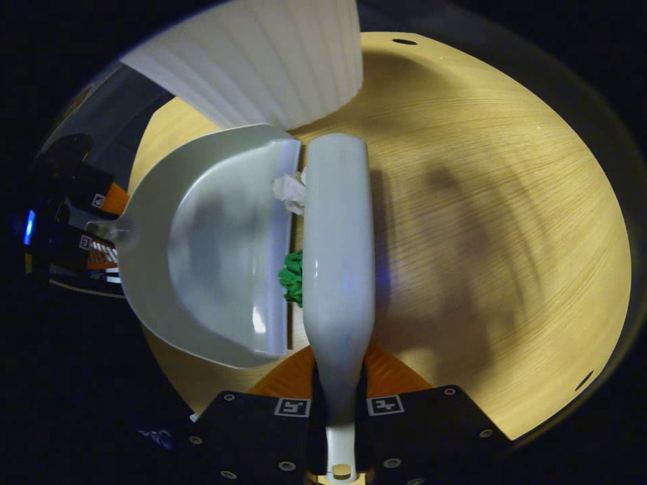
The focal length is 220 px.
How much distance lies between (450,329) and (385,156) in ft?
0.532

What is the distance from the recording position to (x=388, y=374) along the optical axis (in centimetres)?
8.3

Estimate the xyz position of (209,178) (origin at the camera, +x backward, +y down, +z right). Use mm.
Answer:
(-188, -73, -115)

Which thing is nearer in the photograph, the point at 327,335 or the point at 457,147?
the point at 327,335

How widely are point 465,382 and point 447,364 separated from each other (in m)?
0.034

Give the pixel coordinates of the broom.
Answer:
(337,249)

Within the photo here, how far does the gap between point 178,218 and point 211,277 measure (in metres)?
0.085

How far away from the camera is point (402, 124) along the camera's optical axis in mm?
158

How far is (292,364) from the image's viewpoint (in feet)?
0.318

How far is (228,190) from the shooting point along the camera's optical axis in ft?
0.599

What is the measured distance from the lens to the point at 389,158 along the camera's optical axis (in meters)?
0.157

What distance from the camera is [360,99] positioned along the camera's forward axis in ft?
0.560

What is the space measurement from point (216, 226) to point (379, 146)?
0.537 feet

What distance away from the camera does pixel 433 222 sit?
14.4 centimetres

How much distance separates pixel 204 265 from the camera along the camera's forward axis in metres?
0.179

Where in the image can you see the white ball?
(288, 190)

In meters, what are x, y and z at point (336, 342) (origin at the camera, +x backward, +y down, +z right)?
(-0.081, 0.047, 0.005)

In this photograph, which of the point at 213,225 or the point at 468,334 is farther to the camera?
the point at 213,225

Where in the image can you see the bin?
(262, 60)

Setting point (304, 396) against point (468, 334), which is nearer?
point (304, 396)
